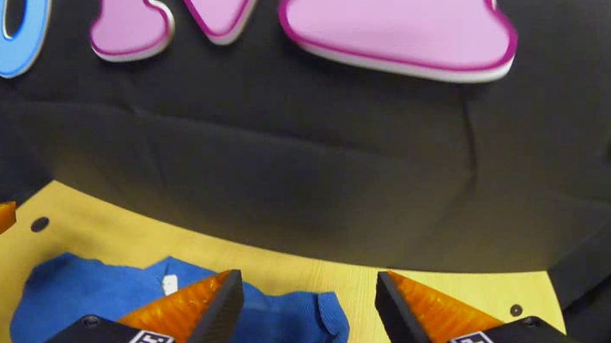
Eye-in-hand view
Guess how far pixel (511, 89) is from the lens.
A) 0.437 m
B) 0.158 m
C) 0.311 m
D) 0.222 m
B
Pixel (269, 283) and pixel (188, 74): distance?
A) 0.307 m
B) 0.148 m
A
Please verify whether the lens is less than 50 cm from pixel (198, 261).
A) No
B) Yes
B
